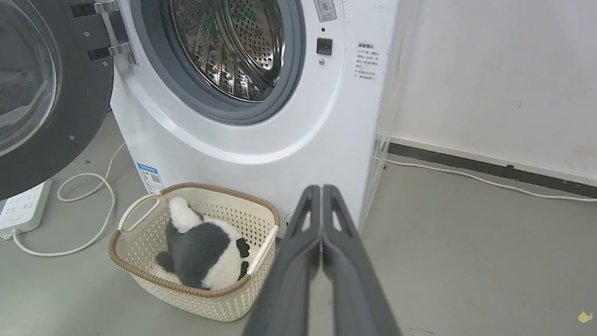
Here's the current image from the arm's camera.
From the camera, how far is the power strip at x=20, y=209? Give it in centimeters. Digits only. 80.0
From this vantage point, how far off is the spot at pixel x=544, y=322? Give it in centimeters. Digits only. 53.8
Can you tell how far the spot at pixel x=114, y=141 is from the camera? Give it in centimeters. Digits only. 114.6
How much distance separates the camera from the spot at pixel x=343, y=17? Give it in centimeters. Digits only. 37.1
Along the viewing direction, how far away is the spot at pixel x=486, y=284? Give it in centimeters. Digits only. 61.8
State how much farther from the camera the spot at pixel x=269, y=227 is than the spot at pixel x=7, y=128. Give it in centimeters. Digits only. 19.3
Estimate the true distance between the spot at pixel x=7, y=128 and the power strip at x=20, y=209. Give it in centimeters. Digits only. 51.3
